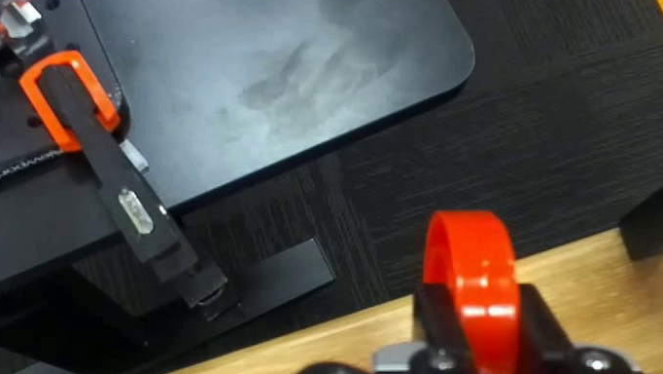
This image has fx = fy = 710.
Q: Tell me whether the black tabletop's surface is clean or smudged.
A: The black tabletop's surface is smudged.
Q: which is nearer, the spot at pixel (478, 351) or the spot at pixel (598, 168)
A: The spot at pixel (478, 351).
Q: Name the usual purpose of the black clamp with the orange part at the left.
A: Holding things firmly in place
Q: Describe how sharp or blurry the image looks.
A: Somewhat soft and blurry
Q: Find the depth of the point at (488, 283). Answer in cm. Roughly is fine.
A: 15 cm.
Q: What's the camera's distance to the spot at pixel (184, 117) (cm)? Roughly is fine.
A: 32 cm.
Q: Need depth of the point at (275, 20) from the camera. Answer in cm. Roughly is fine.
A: 34 cm.
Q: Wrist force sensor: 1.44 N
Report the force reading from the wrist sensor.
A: 1.44 N
